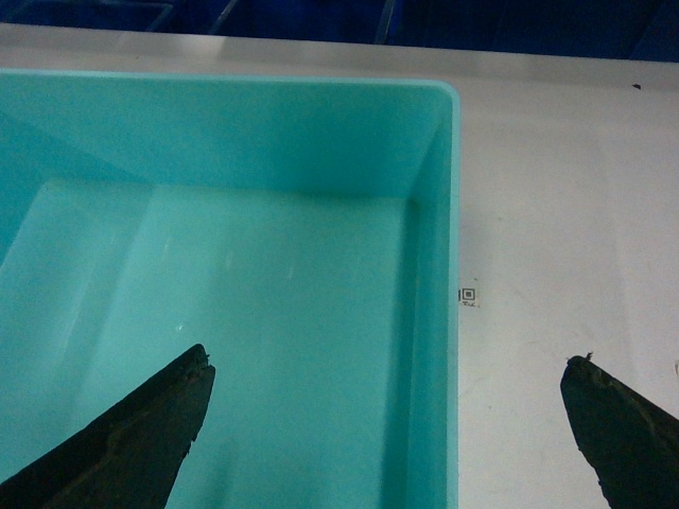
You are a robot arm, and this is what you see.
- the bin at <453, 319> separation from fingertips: 68 mm
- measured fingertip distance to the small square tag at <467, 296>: 182 mm
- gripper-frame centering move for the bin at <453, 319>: 31 mm to the right, then 29 mm down
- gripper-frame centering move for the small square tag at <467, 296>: 65 mm to the right, then 83 mm down
